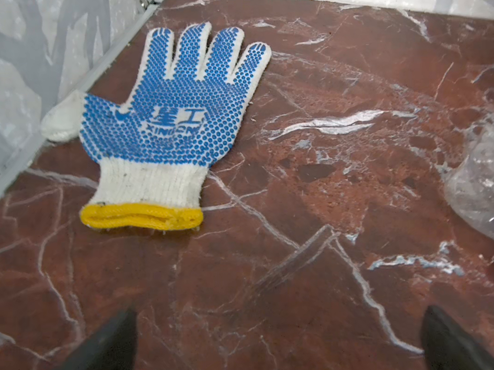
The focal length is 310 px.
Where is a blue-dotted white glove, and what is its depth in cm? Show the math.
Position in the image: (154, 140)
Endpoints: (85, 94), (226, 153)
Size in pixels = √((226 − 85)² + (153 − 94)²) = 153 px
True size ≈ 12.1 cm
Distance from the camera = focal length × true size / size in pixels = 310 × 12.1 / 153 = 24.5 cm
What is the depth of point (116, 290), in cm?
17.7
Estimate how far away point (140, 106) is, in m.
0.257
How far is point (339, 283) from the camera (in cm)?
18.0
